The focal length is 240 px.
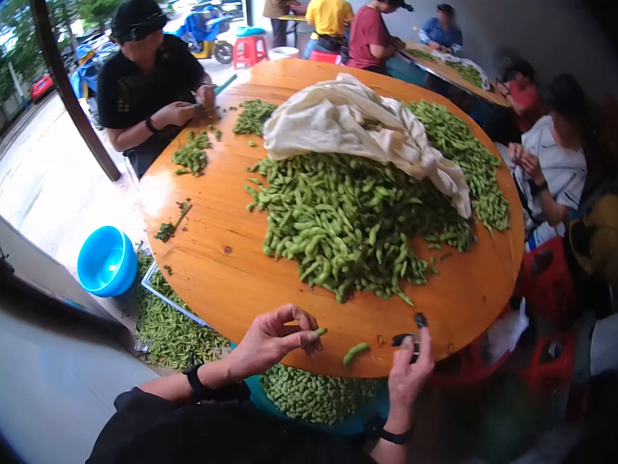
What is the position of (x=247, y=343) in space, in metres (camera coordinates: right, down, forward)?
(-0.078, 0.146, 0.277)

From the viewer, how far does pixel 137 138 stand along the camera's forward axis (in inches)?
23.26

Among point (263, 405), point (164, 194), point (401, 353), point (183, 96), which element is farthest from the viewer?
point (183, 96)

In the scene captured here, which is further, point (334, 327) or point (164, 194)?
point (164, 194)

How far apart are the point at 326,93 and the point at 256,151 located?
0.261 m

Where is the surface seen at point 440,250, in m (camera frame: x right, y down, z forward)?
(0.290, 0.044, 0.465)

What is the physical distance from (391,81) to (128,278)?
1.719 metres

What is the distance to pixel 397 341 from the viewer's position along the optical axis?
1.110 feet

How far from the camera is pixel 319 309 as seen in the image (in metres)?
0.405

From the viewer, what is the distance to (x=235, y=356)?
0.270 metres

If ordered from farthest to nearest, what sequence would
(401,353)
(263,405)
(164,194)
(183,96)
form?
(183,96) → (164,194) → (263,405) → (401,353)

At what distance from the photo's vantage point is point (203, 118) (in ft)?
2.133

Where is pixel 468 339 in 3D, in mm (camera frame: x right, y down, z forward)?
(339, 230, 377)

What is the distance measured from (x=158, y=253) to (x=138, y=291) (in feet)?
3.007

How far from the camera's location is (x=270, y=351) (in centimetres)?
26.8

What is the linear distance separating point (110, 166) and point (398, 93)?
7.220ft

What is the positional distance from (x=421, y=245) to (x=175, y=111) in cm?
76.4

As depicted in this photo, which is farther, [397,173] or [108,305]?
[108,305]

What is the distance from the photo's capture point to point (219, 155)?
57.2cm

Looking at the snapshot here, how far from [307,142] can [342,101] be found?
0.111 m

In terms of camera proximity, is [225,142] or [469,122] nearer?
[225,142]

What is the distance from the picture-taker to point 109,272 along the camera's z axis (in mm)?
989

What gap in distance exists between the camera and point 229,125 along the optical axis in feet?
2.066
